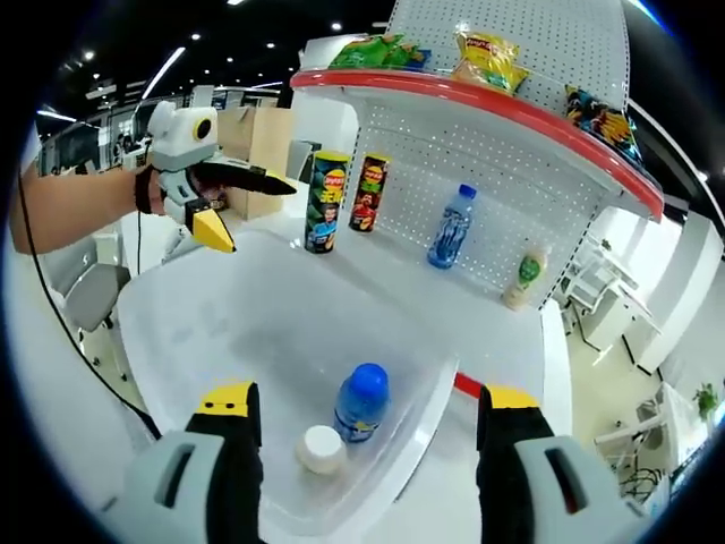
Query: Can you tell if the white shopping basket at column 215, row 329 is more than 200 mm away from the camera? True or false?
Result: True
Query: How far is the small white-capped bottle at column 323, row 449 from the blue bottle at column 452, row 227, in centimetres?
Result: Approx. 48 cm
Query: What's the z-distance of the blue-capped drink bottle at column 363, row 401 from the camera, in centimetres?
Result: Approx. 24 cm
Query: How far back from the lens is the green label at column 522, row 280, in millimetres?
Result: Approx. 462 mm
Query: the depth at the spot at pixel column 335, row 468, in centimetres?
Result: Approx. 20 cm
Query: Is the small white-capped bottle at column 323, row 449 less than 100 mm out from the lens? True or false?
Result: False
